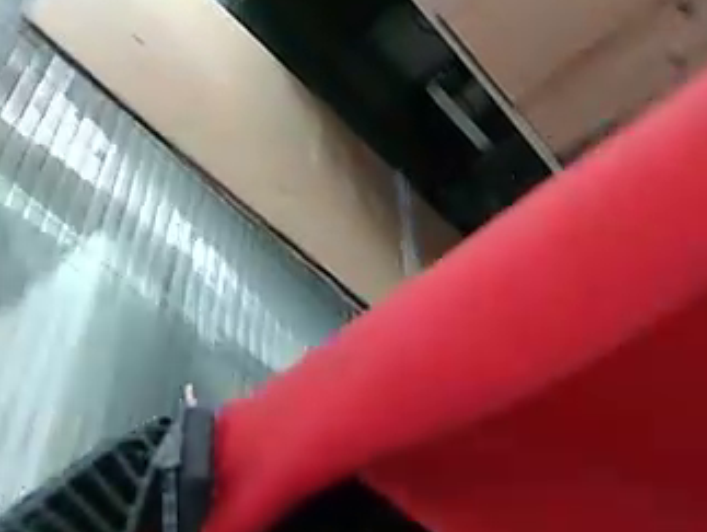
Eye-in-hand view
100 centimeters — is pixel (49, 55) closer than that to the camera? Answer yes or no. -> No
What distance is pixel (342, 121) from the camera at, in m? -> 2.363 meters
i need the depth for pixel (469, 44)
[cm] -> 178.4 centimeters
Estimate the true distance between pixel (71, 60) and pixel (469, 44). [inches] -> 27.7 inches
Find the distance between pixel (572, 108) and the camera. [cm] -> 183.1 centimeters
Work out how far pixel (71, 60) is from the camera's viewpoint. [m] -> 1.696 meters
